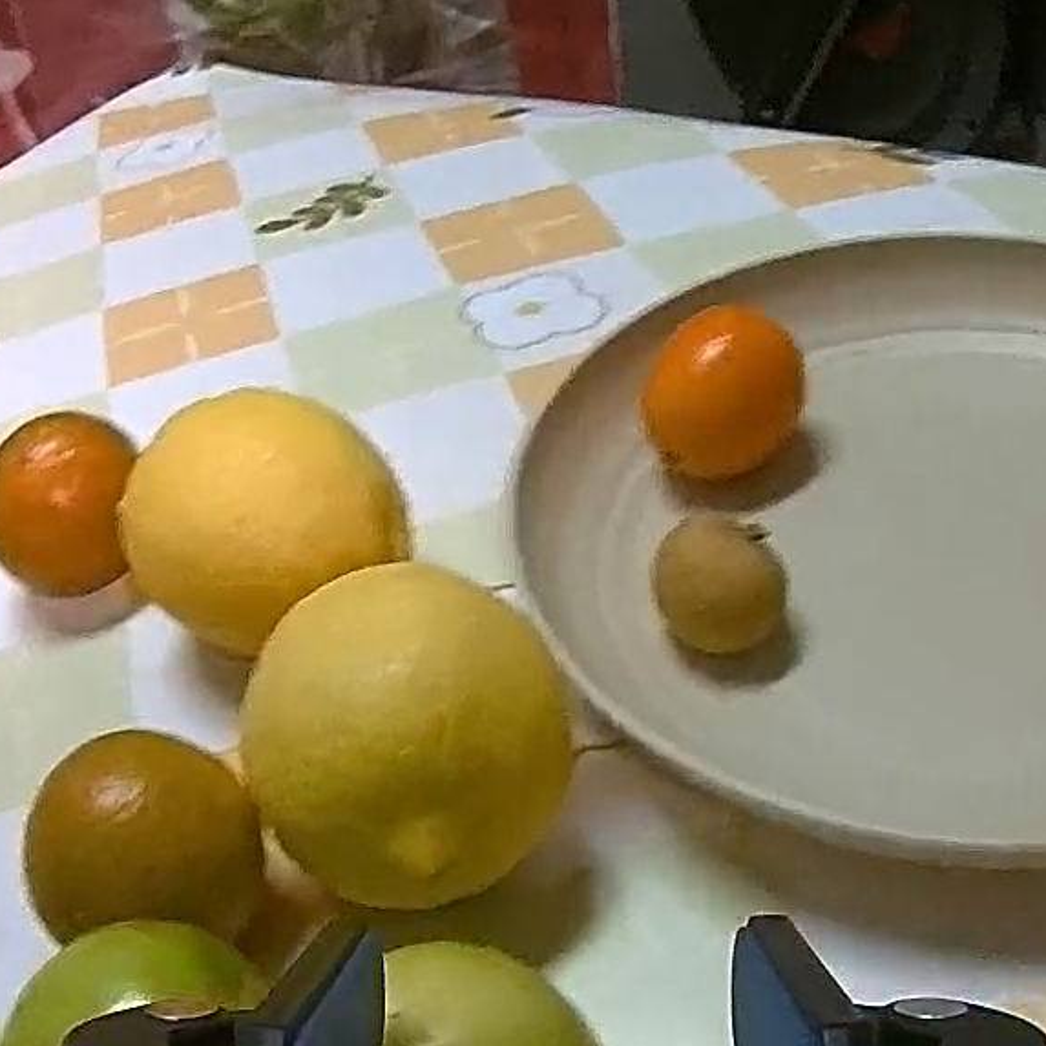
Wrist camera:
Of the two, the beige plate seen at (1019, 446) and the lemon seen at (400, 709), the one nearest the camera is the lemon.
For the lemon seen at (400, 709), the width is 5.6 cm.
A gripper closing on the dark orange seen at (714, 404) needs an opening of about 3.5 cm.
